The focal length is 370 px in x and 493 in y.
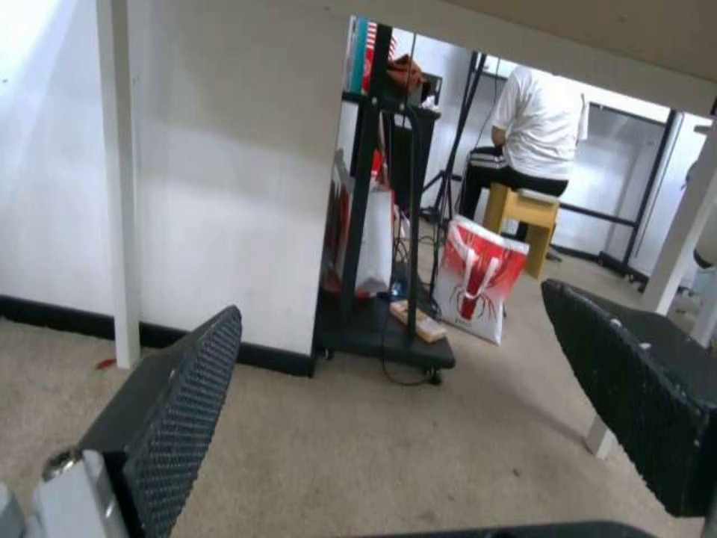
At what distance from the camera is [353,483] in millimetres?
715

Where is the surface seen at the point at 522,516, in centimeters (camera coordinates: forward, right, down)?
(74.0, 33.2, 37.2)

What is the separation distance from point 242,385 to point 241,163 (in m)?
0.395

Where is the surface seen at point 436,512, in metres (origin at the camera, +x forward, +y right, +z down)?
(0.702, 0.148, 0.347)

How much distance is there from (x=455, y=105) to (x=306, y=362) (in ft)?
7.399

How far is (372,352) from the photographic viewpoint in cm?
101.2

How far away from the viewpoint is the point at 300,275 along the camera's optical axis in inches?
34.85

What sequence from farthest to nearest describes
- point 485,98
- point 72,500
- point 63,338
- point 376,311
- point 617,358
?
point 485,98 → point 376,311 → point 63,338 → point 617,358 → point 72,500

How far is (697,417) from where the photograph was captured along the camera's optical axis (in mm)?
63

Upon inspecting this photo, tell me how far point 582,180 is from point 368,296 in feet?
8.576

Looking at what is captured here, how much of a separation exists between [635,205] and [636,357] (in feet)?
12.094

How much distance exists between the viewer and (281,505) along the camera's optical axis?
644mm

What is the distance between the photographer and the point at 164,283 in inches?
34.20

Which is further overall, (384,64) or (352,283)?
(352,283)

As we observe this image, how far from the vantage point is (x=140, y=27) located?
725mm

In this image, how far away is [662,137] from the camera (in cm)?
270.2

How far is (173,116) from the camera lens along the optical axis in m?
0.773

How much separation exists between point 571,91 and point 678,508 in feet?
7.507

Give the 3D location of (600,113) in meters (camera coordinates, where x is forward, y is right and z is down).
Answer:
(2.842, 1.895, -0.958)

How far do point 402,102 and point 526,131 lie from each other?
139.4 centimetres

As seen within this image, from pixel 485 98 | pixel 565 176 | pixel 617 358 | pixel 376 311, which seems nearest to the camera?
pixel 617 358

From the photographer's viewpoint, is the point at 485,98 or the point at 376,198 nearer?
the point at 376,198

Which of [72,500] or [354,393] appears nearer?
[72,500]
